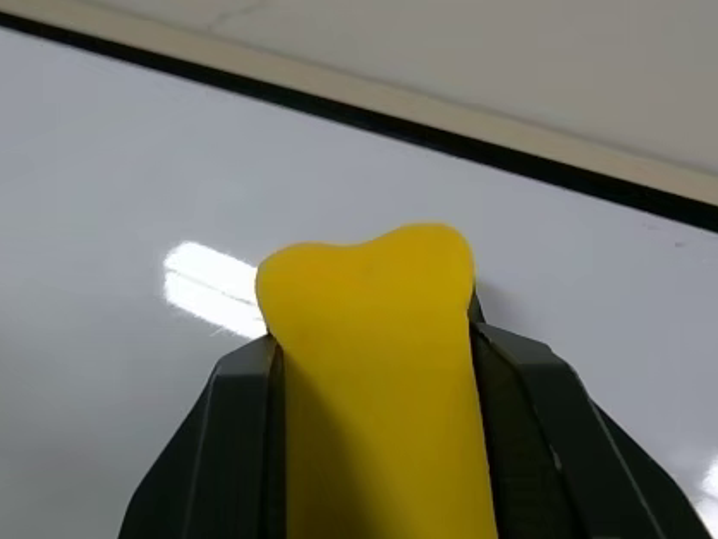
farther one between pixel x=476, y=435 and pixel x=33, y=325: pixel x=33, y=325
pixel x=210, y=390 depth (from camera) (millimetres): 80
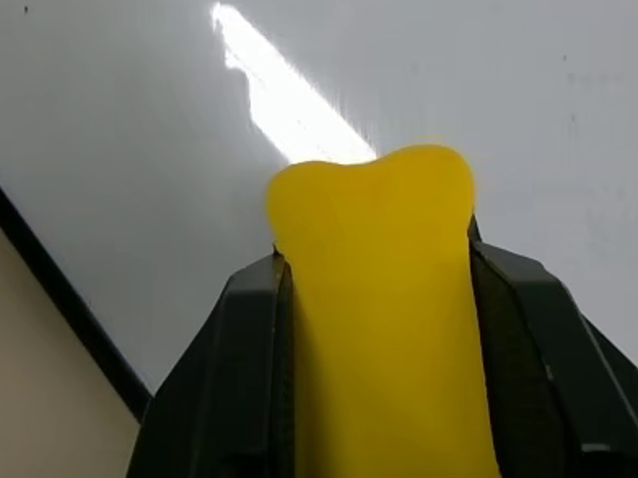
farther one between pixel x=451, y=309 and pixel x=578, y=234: pixel x=578, y=234
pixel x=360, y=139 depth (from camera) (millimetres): 131
